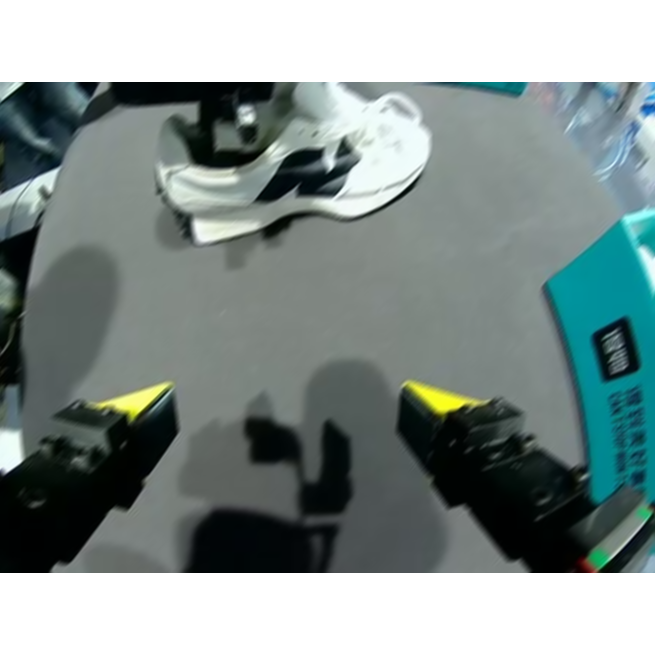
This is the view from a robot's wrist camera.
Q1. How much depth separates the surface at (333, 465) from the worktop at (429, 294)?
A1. ~0.052 metres.

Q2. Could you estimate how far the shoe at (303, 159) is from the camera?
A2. ~0.239 metres.

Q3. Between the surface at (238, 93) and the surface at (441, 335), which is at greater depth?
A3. The surface at (441, 335).

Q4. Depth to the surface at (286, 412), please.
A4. ~0.250 metres.

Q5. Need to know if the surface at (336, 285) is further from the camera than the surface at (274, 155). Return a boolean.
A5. True

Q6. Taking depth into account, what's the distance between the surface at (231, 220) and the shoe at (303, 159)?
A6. ~0.093 metres.

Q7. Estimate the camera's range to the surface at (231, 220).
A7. ~0.278 metres.

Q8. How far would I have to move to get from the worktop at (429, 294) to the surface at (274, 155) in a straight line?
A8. ~0.191 metres.

